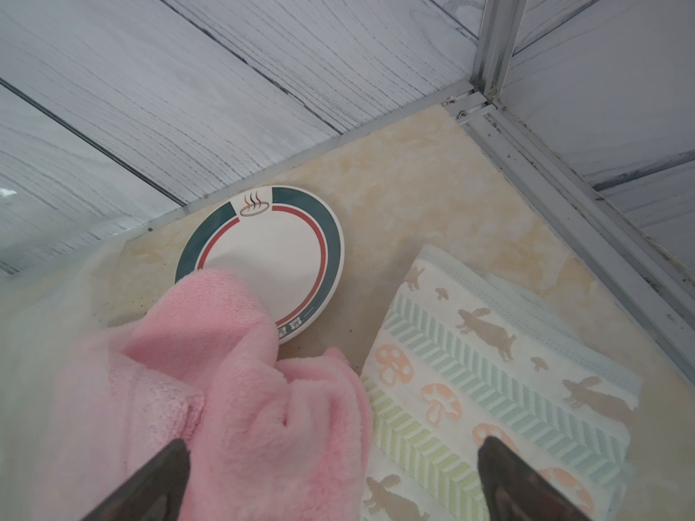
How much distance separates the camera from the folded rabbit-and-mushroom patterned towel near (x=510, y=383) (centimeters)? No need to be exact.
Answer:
Approximately 20 cm
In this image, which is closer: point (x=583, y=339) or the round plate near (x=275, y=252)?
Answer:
Point (x=583, y=339)
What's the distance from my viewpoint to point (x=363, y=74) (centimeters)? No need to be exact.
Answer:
Approximately 35 cm
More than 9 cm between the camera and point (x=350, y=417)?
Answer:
Yep
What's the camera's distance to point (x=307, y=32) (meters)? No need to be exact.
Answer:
Approximately 0.30 m
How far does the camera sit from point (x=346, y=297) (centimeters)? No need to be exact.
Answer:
Approximately 27 cm
